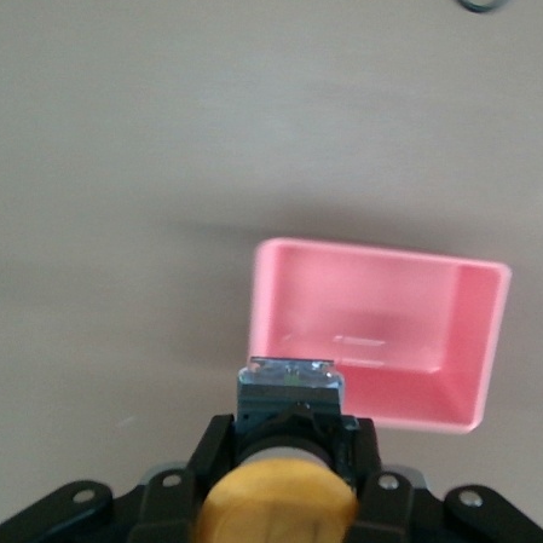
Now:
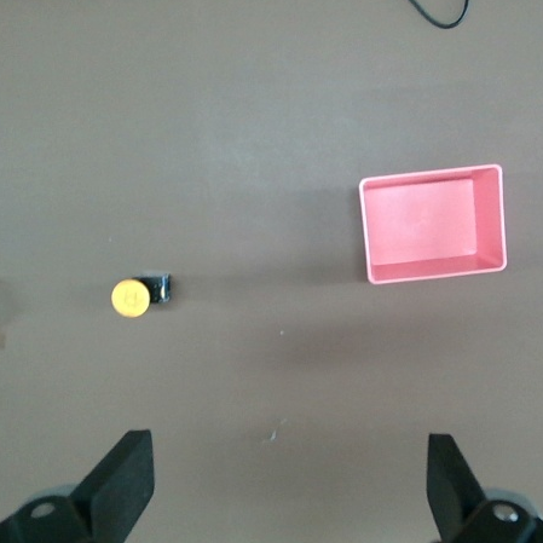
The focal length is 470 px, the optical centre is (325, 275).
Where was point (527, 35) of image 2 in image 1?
out of view
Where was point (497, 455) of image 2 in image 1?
out of view
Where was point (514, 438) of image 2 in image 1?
out of view
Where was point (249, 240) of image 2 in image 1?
[96, 276]
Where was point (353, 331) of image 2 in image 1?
hidden
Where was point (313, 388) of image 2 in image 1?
hidden
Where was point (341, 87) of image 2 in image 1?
[284, 69]
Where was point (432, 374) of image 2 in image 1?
hidden
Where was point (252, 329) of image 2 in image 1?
[80, 406]
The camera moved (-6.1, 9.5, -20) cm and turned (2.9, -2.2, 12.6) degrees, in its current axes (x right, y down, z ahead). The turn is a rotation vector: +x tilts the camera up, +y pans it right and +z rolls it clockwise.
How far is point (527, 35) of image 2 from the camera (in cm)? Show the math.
Same point in image 1: out of view, so can't triangulate
Depth ≈ 51.4 cm
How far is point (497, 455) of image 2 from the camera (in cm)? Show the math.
Same point in image 1: out of view, so can't triangulate
Depth ≈ 59.0 cm
